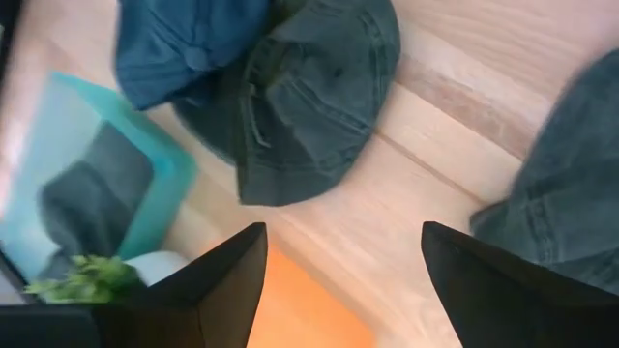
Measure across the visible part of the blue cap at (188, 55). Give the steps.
True size ≈ 10.5 cm
Endpoints: (116, 55), (240, 55)
Apparent size = 240 - 116 = 124 px
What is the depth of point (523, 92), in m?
0.235
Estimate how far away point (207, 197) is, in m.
0.356
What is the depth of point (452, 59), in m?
0.251
